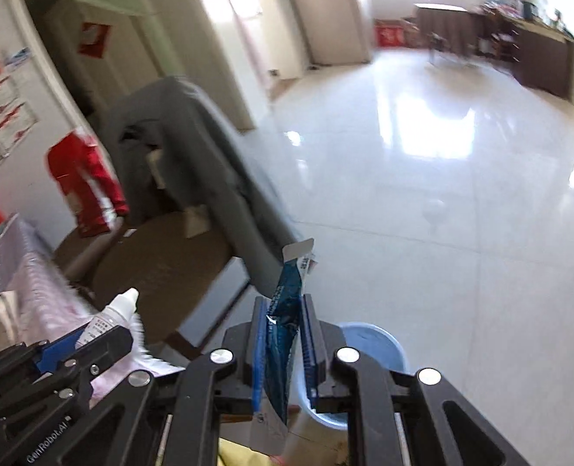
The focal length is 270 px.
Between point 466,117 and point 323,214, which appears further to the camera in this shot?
point 466,117

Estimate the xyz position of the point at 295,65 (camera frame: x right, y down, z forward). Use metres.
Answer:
(0.103, -1.860, 2.561)

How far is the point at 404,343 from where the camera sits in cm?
73.0

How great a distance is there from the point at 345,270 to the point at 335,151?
804mm

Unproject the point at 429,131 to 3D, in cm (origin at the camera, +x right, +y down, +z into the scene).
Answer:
(88.5, -62.8, 140.9)

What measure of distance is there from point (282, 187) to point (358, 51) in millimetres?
2320

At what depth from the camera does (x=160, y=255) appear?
67.5cm

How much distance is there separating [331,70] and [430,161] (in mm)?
2025

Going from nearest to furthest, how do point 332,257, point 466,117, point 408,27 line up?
point 332,257 → point 466,117 → point 408,27

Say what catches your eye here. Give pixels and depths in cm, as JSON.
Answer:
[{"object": "bottle", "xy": [115, 316], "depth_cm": 13.6}, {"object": "blue bin", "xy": [377, 346], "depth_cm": 58.3}]

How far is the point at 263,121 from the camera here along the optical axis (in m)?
2.057

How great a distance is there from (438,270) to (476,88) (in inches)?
79.75

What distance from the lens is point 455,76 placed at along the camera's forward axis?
1.928 metres

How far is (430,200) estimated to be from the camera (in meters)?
1.071

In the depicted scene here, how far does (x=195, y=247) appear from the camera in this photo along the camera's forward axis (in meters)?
0.661

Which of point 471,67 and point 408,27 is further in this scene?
point 408,27

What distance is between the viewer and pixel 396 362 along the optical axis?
514 mm

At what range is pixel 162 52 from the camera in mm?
1549
